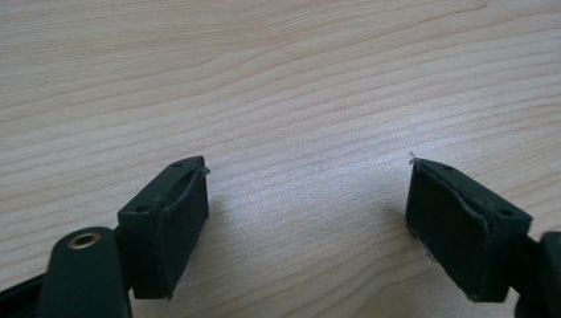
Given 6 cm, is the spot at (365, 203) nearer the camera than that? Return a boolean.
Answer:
false
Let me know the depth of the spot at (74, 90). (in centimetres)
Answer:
That's 13.5 cm.
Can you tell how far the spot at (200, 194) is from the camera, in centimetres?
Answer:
That's 8.7 cm.
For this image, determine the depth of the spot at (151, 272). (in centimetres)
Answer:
The depth is 6.6 cm.
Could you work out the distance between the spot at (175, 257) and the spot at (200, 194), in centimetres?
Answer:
Approximately 2.1 cm.
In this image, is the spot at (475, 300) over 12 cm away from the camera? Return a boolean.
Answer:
false
